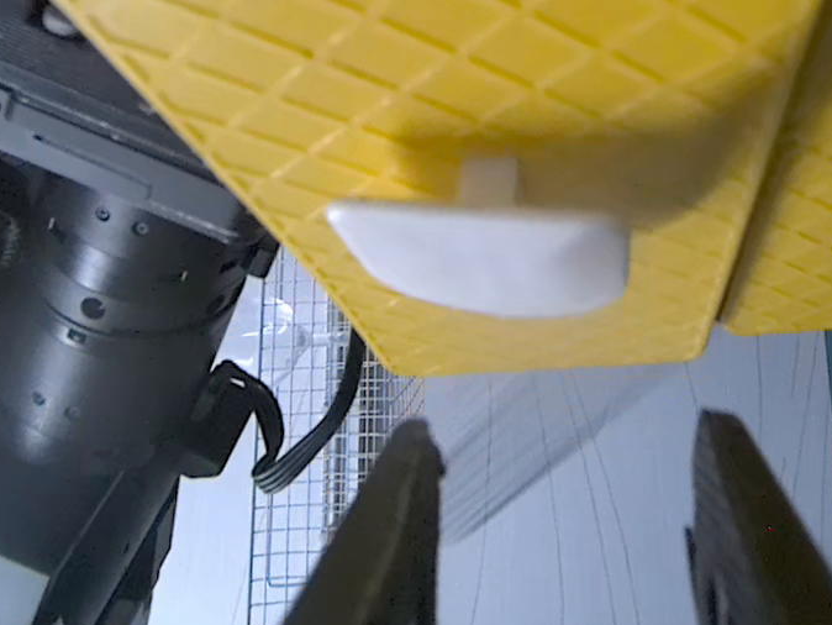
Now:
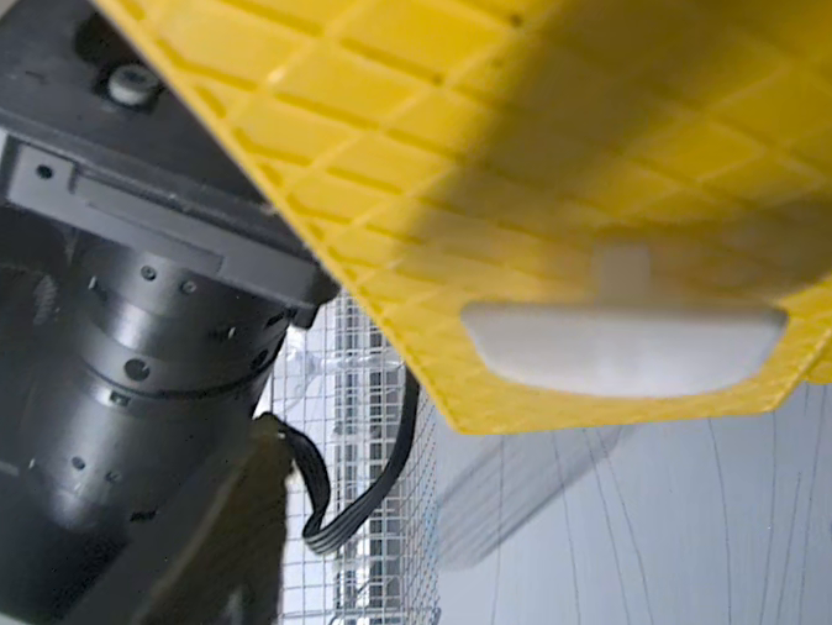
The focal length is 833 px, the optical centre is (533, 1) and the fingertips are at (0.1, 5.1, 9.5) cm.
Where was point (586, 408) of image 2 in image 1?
[489, 335]
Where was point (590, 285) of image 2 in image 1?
[457, 196]
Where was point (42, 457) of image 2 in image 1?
[6, 393]
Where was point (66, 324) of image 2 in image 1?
[29, 265]
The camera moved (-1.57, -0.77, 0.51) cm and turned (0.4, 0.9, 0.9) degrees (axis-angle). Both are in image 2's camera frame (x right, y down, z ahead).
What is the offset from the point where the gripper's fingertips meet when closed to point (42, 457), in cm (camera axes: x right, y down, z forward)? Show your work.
In image 1: (6, 393)
Lens distortion: small
Corrected for the turn = (6, 393) rotated by (-0.4, -0.9, -0.9) degrees = (-8, 413)
Disparity in x = -8 − 42 = -50 px
Pixels from centre = -8 − 533 = -541 px
Depth = (focal length × move right − pixels from centre × move ahead) ÷ disparity = (833 × (-1.57) − (-541) × 0.51) ÷ (-50) = (-1307.81 − (-275.91)) ÷ (-50) = -1031.9 ÷ (-50) = 20.6 cm
Right of the camera ≈ -12.2 cm
Down from the camera ≈ 10.6 cm
Offset = (right, down, depth) − fingertips = (-12.2, 10.6, 20.6) − (0.1, 5.1, 9.5) = (-12.3, 5.5, 11.1) cm
Between the fingers? no
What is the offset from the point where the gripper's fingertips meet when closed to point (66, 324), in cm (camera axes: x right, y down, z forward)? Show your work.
In image 1: (29, 265)
Lens distortion: small
Corrected for the turn = (29, 265) rotated by (-0.4, -0.9, -0.9) degrees = (14, 282)
Disparity in x = 14 − 66 = -52 px
Pixels from centre = 14 − 533 = -519 px
Depth = (focal length × move right − pixels from centre × move ahead) ÷ disparity = (833 × (-1.57) − (-519) × 0.51) ÷ (-52) = (-1307.81 − (-264.69)) ÷ (-52) = -1043.12 ÷ (-52) = 20.1 cm
Right of the camera ≈ -11.4 cm
Down from the camera ≈ 7.2 cm
Offset = (right, down, depth) − fingertips = (-11.4, 7.2, 20.1) − (0.1, 5.1, 9.5) = (-11.5, 2.1, 10.6) cm
Between the fingers? no
